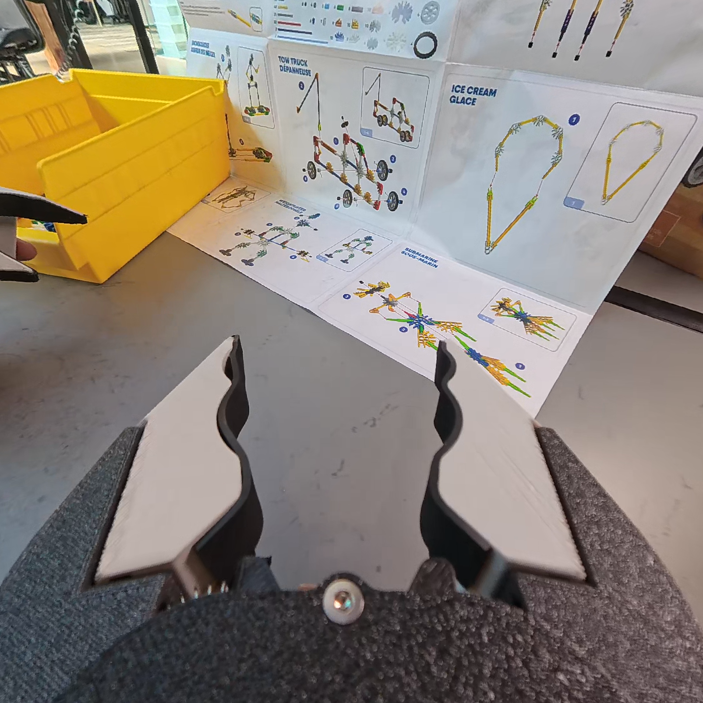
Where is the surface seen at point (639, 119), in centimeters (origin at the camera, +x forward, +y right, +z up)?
(25.4, 19.3, 15.3)

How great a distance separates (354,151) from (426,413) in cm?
28.8

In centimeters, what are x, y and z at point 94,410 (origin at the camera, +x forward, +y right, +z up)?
(22.4, -16.7, -4.0)

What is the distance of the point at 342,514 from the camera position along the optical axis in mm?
182

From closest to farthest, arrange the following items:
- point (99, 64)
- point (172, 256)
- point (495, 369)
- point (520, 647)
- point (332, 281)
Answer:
point (520, 647) < point (495, 369) < point (332, 281) < point (172, 256) < point (99, 64)

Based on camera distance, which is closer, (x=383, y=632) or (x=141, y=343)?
(x=383, y=632)

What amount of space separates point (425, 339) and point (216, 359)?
7.65 inches

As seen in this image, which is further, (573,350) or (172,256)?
(172,256)

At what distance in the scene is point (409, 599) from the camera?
0.163 feet

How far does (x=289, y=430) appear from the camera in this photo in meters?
0.22

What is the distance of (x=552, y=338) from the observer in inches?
11.20

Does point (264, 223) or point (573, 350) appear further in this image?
point (264, 223)

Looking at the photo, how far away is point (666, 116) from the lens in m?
0.25

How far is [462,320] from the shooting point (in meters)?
0.30

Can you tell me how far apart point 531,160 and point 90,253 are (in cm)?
36.5

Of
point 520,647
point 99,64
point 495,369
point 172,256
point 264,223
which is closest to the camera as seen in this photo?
point 520,647

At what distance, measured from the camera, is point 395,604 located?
4.9 centimetres

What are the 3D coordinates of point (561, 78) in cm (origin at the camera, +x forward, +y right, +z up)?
(26.7, 14.8, 18.9)

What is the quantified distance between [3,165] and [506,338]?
55.0 centimetres

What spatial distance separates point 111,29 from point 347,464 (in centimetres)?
721.2

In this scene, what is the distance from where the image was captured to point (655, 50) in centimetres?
24.0

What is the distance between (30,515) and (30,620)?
0.18m

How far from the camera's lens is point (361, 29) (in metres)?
0.32
